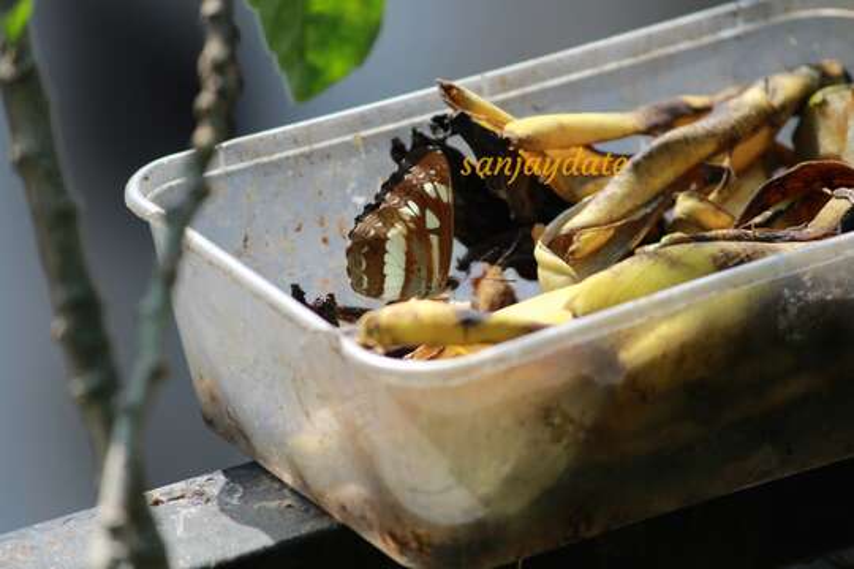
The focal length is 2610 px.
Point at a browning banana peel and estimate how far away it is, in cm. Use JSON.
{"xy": [691, 150], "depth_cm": 61.1}
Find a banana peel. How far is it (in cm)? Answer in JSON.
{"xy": [554, 302], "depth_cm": 53.4}
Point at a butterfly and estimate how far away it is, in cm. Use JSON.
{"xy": [405, 231], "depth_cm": 58.5}
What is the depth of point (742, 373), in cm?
51.9
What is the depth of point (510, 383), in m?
0.493
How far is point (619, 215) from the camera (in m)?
0.592
